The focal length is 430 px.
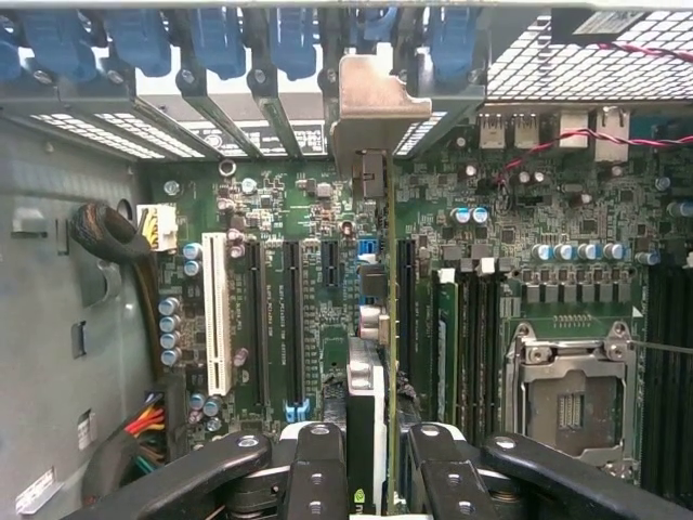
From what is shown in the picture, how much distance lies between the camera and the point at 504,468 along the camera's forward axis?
0.09 m

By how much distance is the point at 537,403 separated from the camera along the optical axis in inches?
9.48

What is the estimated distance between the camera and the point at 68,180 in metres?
0.17

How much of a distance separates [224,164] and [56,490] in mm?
162

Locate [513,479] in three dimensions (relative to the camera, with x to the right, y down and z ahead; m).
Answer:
(0.037, 0.047, 0.093)

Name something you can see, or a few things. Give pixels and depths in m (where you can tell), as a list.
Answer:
- gpu [374, 326]
- green motherboard [326, 216]: 0.232 m

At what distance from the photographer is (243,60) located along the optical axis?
11.5 centimetres

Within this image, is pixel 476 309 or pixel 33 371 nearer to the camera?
pixel 33 371

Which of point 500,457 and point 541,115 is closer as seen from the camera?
point 500,457

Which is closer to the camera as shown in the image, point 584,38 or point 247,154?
point 584,38

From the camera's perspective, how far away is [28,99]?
122 mm

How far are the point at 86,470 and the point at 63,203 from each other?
0.11 metres

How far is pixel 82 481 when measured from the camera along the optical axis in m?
0.17

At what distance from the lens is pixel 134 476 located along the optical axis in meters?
0.20

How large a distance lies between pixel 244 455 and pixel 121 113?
0.361 feet

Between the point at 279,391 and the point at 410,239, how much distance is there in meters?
0.11

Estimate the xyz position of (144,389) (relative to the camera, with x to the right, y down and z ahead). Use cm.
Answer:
(-10.9, 6.8, 23.0)

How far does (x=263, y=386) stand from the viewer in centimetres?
23.7
